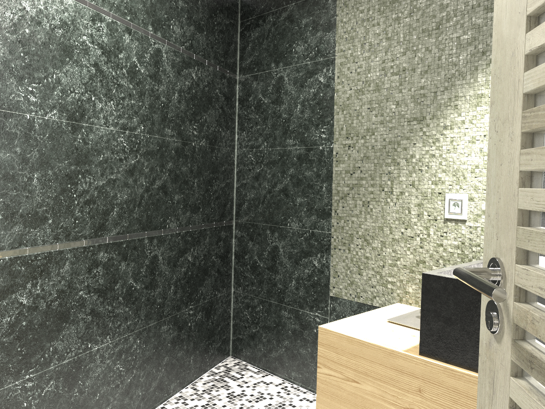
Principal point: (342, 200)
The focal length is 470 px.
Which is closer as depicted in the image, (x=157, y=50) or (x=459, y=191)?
(x=459, y=191)

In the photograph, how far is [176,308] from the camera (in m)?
2.96

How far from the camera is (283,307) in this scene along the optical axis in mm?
3266

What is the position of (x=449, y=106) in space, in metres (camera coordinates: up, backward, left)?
(0.49, -2.40, -0.56)

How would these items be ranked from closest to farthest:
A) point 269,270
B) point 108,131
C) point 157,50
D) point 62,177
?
1. point 62,177
2. point 108,131
3. point 157,50
4. point 269,270

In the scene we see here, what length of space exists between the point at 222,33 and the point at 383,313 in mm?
2306

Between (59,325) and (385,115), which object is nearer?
(59,325)

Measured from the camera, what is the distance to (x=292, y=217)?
320 centimetres

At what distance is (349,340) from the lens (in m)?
2.02

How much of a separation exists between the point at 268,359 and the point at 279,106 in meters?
1.83

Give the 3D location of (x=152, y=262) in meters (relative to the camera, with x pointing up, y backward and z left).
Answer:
(-0.36, -2.71, 1.11)

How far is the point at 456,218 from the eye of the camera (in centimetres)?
237

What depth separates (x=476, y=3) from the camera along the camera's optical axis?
2303 millimetres

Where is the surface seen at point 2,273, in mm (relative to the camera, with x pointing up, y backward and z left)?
(-287, -1828, 1337)

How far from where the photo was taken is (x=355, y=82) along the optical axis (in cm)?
282

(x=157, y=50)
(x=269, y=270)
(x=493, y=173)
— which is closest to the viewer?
(x=493, y=173)

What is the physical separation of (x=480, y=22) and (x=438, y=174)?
0.78 m

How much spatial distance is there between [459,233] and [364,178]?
27.1 inches

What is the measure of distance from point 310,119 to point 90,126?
1326mm

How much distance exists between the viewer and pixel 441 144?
96.0 inches

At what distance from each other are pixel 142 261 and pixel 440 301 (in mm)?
1736

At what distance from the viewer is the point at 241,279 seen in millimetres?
3588

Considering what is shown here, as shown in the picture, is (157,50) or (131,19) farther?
(157,50)
